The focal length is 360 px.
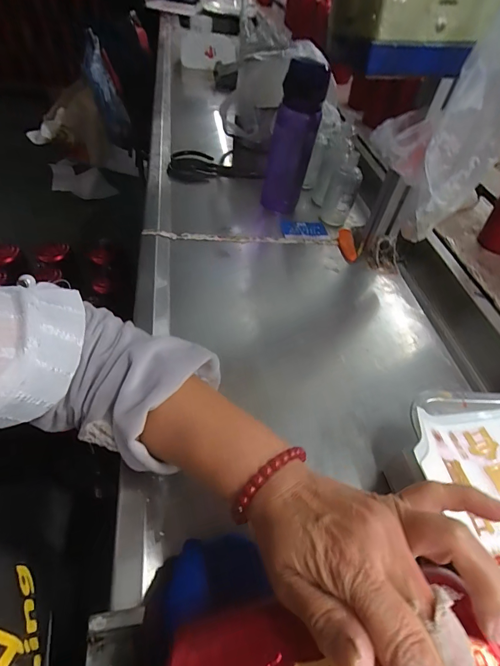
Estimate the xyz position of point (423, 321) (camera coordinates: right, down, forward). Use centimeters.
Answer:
(26.4, -1.7, 55.1)

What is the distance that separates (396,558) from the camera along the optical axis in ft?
0.564

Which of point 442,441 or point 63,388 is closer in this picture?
point 63,388

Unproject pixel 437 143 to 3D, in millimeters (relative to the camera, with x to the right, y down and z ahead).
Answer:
(185, -187, 358)

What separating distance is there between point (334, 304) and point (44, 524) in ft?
1.734

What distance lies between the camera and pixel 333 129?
0.751m

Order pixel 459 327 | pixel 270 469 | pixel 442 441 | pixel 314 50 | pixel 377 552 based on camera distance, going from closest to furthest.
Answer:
pixel 377 552
pixel 270 469
pixel 442 441
pixel 459 327
pixel 314 50

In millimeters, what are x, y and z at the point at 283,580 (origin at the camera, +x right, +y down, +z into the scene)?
(17, 126, 185)

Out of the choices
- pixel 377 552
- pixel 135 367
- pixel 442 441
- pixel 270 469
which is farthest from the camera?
pixel 442 441

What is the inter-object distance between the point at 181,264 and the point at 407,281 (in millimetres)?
357

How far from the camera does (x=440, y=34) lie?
0.371 m

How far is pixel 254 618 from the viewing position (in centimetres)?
19.7

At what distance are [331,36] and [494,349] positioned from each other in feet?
1.485

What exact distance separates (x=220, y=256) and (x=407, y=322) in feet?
0.983

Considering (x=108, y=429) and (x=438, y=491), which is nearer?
(x=438, y=491)

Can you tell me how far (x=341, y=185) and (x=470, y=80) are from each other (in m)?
0.322

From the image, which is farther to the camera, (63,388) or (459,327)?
(459,327)

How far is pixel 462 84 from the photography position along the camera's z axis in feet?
1.093

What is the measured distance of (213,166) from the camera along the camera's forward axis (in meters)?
0.761

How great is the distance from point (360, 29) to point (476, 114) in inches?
6.42

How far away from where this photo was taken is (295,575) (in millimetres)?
183

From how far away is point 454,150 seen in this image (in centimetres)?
37.6

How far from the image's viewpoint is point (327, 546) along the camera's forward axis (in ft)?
0.590
